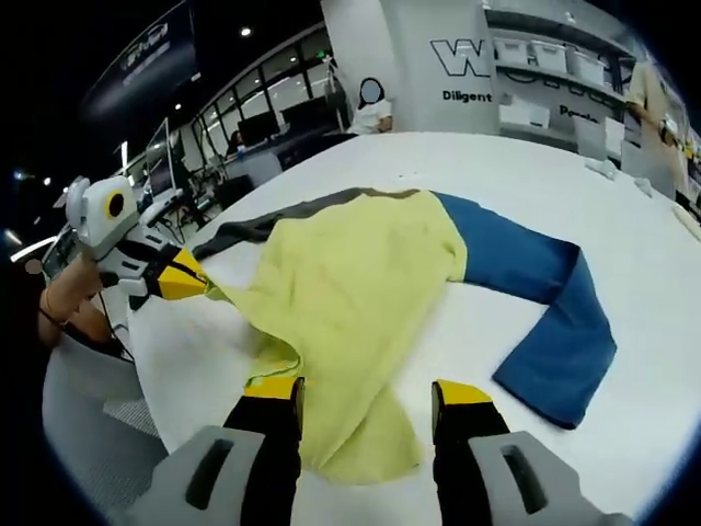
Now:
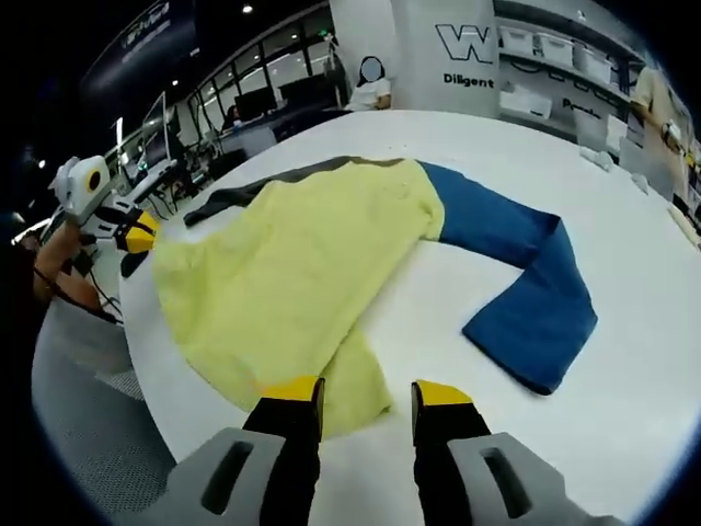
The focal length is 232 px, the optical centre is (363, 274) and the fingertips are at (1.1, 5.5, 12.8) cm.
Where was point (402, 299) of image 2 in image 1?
[432, 348]
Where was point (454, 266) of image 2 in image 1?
[481, 309]
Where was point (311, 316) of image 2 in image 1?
[339, 372]
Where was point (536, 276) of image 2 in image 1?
[559, 312]
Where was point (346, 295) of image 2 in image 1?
[375, 348]
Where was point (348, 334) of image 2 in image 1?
[380, 393]
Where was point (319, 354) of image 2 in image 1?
[352, 416]
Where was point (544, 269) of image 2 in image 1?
[567, 304]
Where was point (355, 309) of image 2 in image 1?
[384, 363]
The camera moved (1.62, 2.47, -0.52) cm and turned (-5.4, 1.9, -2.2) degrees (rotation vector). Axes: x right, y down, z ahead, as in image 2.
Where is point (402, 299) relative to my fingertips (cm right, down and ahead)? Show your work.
Same point in image 1: (432, 348)
Lens distortion: too large to triangulate
Estimated depth ≈ 18.6 cm
Right of the camera = (x - centre x) · depth / focal length = (402 - 363) · 18.6 / 232 = 3.1 cm
Down from the camera = (y - centre y) · depth / focal length = (299 - 274) · 18.6 / 232 = 2.0 cm
From the fingertips = (right, down, depth) - fingertips = (3.1, 2.0, 18.6) - (1.1, 5.5, 12.8) = (2.0, -3.5, 5.8) cm
Is that point where the fingertips would close? no
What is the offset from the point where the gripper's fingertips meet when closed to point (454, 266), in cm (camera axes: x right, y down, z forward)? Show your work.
Same point in image 1: (481, 309)
Lens distortion: too large to triangulate
Estimated depth ≈ 20.1 cm
Right of the camera ≈ 8.3 cm
Down from the camera ≈ -0.7 cm
From the fingertips = (right, down, depth) - fingertips = (8.3, -0.7, 20.1) - (1.1, 5.5, 12.8) = (7.2, -6.2, 7.3) cm
Is that point where the fingertips would close? no
